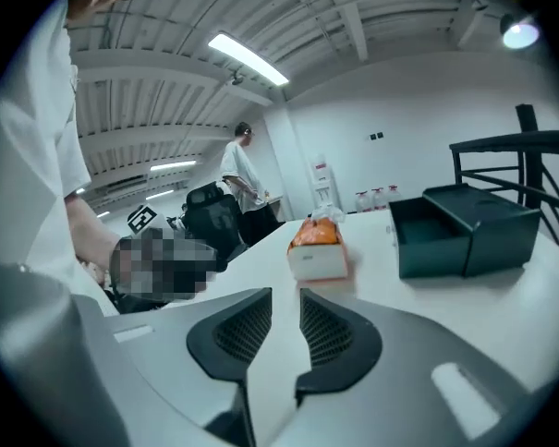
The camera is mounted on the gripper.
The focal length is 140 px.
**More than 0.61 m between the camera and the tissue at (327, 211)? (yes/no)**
no

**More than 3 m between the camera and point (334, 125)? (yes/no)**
no

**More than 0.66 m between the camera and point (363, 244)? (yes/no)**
no

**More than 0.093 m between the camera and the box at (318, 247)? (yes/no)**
yes

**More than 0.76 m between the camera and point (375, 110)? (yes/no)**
yes

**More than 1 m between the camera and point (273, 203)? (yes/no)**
yes

